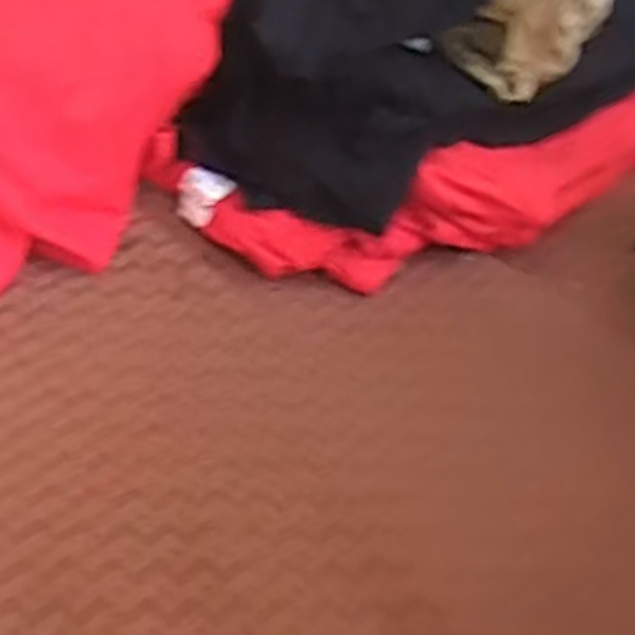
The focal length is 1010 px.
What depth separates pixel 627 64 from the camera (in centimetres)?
74.1

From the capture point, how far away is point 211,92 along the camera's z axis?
24.63 inches

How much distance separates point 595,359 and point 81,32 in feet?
1.12

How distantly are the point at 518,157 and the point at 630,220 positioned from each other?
113mm

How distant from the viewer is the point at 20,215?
0.57 m

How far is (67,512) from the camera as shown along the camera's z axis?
1.556 feet

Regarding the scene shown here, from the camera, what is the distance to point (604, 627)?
1.518ft

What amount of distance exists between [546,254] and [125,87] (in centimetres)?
28.6

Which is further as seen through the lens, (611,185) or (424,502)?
(611,185)

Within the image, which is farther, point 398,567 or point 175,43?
point 175,43

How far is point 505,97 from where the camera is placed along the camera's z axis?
0.64m

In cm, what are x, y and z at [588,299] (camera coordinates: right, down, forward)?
(16.9, -1.1, 63.2)

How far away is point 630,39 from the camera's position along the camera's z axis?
74.0cm

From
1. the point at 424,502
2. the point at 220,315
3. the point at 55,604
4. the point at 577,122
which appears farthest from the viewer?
the point at 577,122

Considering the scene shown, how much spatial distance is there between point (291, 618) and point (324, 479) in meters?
0.08

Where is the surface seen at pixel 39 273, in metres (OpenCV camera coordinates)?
(-0.163, -0.026, 0.588)

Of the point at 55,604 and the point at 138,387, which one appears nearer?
the point at 55,604

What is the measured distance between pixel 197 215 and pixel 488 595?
0.30 metres

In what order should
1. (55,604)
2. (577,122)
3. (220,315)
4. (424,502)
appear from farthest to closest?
(577,122)
(220,315)
(424,502)
(55,604)

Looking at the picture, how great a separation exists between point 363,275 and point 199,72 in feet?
0.52

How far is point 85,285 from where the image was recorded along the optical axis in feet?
1.92

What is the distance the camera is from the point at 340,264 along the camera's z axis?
60.4 cm

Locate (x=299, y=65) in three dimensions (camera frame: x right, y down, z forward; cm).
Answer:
(-1.1, -15.0, 60.3)
